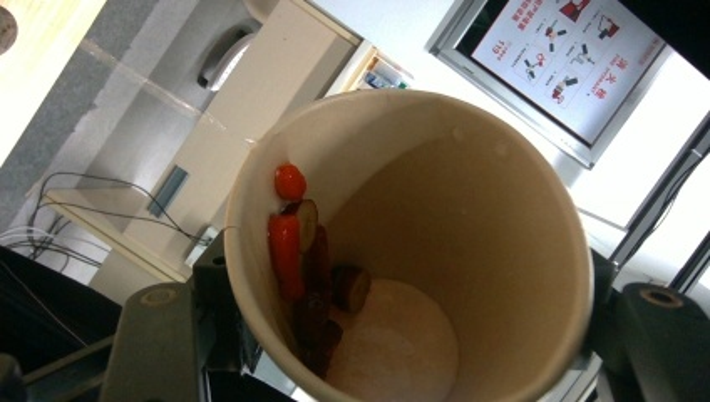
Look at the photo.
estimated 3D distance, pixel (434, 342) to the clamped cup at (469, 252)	4.0 cm
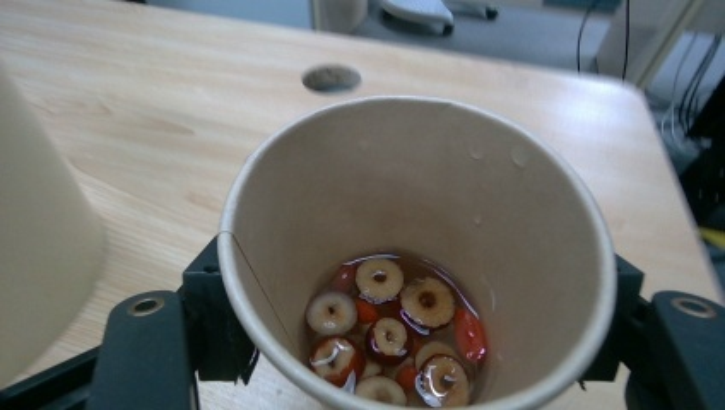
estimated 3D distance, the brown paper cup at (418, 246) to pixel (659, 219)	16.5 cm
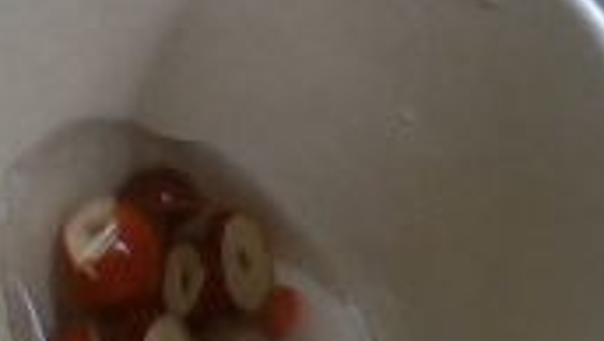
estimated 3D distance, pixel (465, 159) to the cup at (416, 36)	1.7 cm
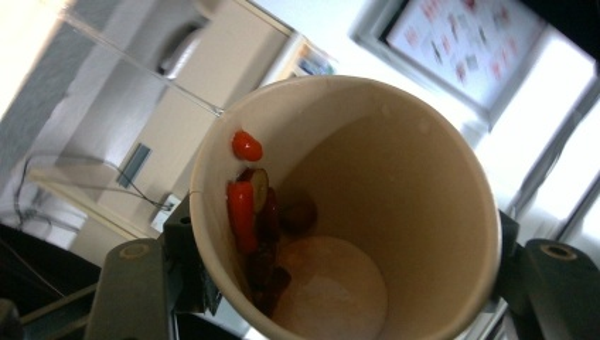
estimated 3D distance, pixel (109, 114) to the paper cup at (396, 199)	187.3 cm
